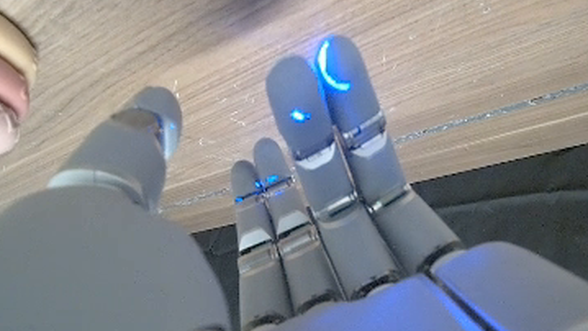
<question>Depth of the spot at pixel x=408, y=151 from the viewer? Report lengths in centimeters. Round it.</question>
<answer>Roughly 48 centimeters from the viewpoint.</answer>
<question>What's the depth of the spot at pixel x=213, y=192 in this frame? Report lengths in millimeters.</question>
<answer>It's 562 millimeters away.</answer>
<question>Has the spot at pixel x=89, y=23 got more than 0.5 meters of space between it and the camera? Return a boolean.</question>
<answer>false</answer>
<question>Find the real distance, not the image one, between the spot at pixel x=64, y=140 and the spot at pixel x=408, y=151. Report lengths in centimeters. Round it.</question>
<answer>I'd say 38 centimeters.</answer>
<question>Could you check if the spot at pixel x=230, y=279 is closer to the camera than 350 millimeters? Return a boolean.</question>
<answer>false</answer>
